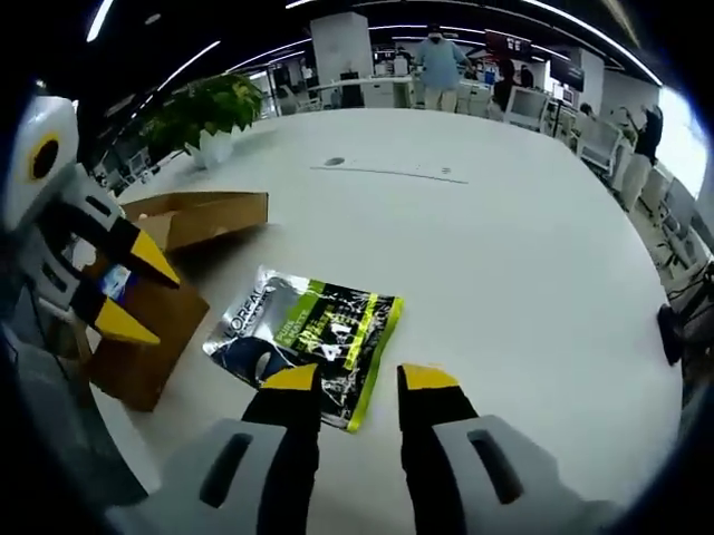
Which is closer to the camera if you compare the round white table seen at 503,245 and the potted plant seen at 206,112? the round white table
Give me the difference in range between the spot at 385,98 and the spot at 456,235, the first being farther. 214.5cm
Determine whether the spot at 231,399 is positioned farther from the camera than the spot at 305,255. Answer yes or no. no
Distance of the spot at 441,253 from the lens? 24.2cm
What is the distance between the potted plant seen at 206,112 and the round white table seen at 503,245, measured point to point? 72.6cm
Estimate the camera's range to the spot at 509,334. 16.9cm
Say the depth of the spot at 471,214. 28.2cm
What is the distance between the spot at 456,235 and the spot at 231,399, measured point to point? 28.8cm
